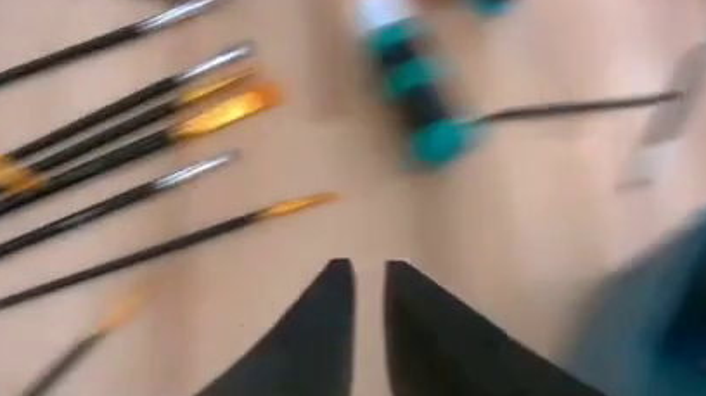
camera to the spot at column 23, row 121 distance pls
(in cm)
27
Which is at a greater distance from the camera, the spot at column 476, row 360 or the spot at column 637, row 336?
spot at column 637, row 336
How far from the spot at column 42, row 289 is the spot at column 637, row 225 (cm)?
32
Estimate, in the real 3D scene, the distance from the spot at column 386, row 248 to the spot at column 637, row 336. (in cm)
12
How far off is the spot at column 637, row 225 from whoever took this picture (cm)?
33
